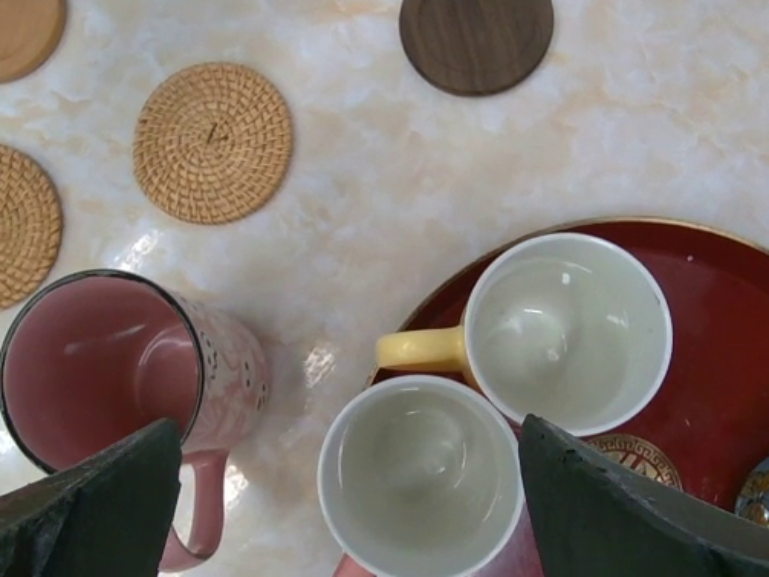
After a 180-degree roll of the camera about its lens axis, is the pink cup at pixel [107, 354] pictured to the right or left of the yellow cup at pixel [561, 339]?
right
Suppose the yellow cup at pixel [561, 339] slid a tiny bit left within the picture. Would its on-screen distance from the pink cup at pixel [107, 354] grow?
no
Sharing only one half of the picture, right or left, which half would mostly show the red tray at pixel [762, 371]?
right
